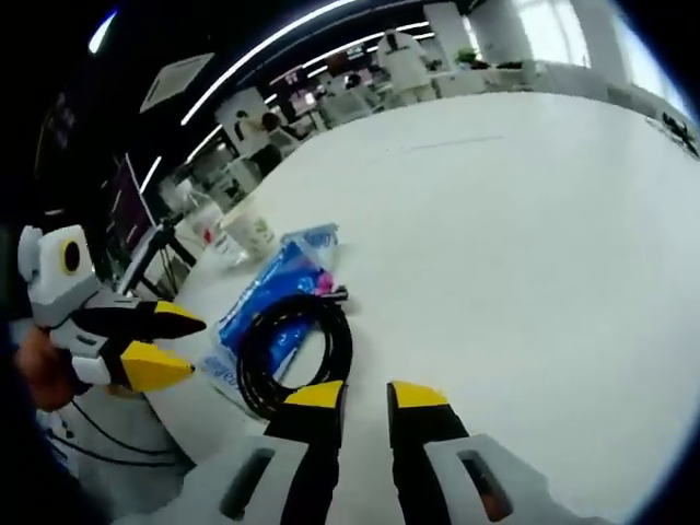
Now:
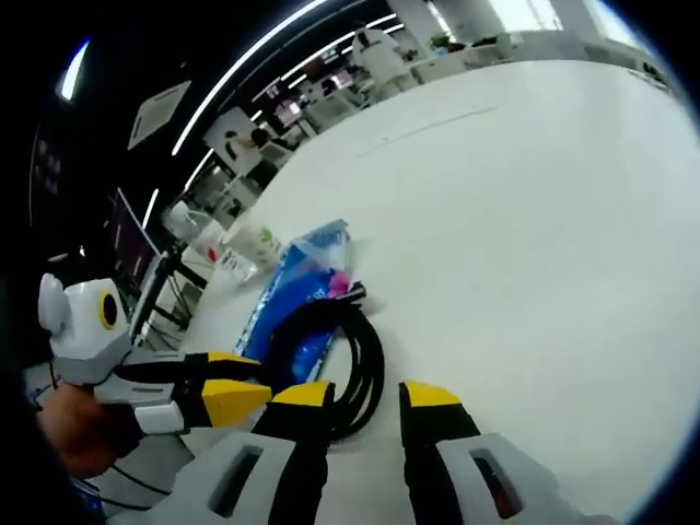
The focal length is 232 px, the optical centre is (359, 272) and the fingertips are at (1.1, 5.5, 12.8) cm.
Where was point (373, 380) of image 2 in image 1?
[341, 373]
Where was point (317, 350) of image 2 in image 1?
[295, 339]
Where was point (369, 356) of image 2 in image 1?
[339, 350]
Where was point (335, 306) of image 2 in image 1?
[315, 302]
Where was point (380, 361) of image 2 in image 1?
[348, 356]
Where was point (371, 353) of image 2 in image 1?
[341, 348]
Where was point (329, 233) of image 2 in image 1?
[320, 234]
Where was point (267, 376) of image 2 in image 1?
[245, 356]
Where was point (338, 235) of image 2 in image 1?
[327, 238]
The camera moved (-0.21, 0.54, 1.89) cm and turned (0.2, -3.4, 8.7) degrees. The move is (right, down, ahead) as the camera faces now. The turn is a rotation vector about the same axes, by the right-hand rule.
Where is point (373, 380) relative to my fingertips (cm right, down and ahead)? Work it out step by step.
Same point in image 1: (341, 373)
Lens distortion: small
Without the rotation = (341, 373) rotated by (-0.2, 3.4, -8.7) degrees = (370, 374)
Parallax in y = 374 - 380 = -6 px, too small to triangulate
Estimated depth ~ 13.3 cm
Right of the camera ~ 0.8 cm
Down from the camera ~ 6.7 cm
Offset = (right, down, depth) - fingertips = (0.8, 6.7, 13.3) - (1.1, 5.5, 12.8) = (-0.3, 1.2, 0.5) cm
Would the fingertips close on that exact spot? maybe
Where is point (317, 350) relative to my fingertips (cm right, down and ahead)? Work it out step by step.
Same point in image 1: (295, 339)
Lens distortion: small
Without the rotation = (295, 339) rotated by (-0.2, 3.4, -8.7) degrees = (320, 347)
Parallax in x = 320 - 317 = 3 px, too small to triangulate
Estimated depth ~ 17.7 cm
Right of the camera ~ -3.4 cm
Down from the camera ~ 6.2 cm
Offset = (right, down, depth) - fingertips = (-3.4, 6.2, 17.7) - (1.1, 5.5, 12.8) = (-4.5, 0.7, 4.9) cm
Would the fingertips close on that exact spot? no
